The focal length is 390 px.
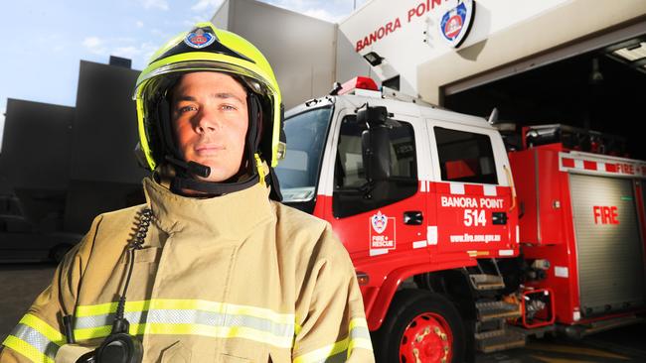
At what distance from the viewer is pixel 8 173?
13664 mm

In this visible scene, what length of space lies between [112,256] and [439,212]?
266 centimetres

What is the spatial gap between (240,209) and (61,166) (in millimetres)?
16178

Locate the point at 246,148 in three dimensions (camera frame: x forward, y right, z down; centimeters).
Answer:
(129, -25, -11)

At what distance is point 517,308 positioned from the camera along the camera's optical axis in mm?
3852

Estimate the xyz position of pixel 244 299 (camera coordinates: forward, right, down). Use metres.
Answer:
(1.02, -0.20, 0.30)

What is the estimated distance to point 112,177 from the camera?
42.0 ft

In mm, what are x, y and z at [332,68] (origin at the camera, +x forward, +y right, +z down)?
(9172, 220, -2623)

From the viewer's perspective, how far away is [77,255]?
44.8 inches

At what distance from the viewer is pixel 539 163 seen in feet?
14.2

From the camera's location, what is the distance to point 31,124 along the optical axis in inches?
560

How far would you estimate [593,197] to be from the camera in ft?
15.1

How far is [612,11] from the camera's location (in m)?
4.28

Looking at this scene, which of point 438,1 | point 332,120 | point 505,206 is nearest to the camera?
point 332,120

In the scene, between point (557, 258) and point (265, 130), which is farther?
point (557, 258)

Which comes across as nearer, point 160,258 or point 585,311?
point 160,258

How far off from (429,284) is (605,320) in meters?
2.57

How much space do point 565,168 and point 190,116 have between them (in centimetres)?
440

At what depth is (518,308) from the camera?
3.87m

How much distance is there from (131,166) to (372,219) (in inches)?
480

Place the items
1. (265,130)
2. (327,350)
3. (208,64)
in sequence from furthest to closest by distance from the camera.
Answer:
(265,130)
(208,64)
(327,350)

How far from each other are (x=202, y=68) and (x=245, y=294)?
0.70 metres

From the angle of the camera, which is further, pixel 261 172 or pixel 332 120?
pixel 332 120
